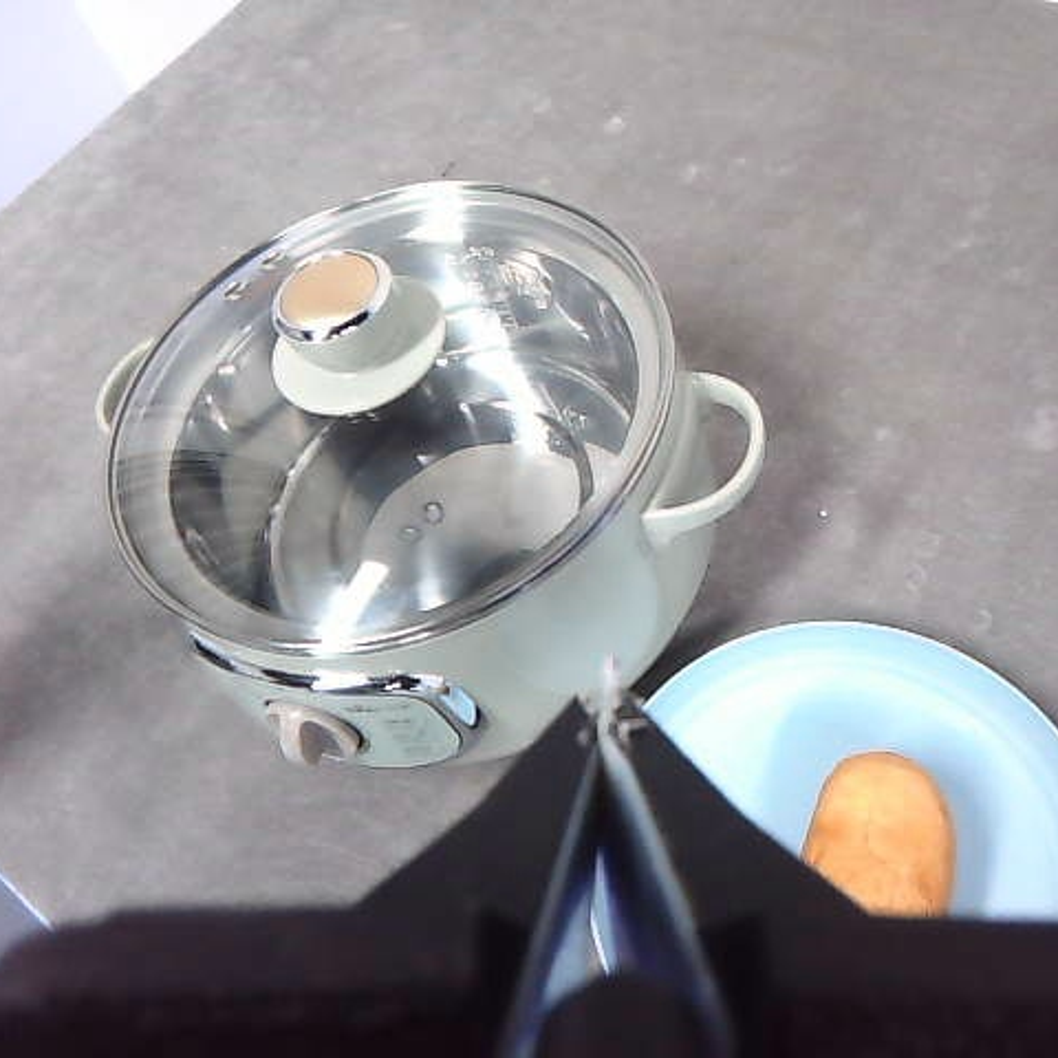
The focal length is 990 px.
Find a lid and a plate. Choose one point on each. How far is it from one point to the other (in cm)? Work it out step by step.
Lid: pixel (393, 342), depth ≈ 37.2 cm
Plate: pixel (790, 699), depth ≈ 43.5 cm
Offset in the image plane ≈ 21.6 cm
Depth offset = 43.5 − 37.2 = 6.3 cm
Total distance = √(offset in the image plane² + depth offset²) = √(21.6² + 6.3²) = 22.5 cm
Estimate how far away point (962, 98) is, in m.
0.63
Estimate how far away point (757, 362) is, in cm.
55.2
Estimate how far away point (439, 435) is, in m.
0.53
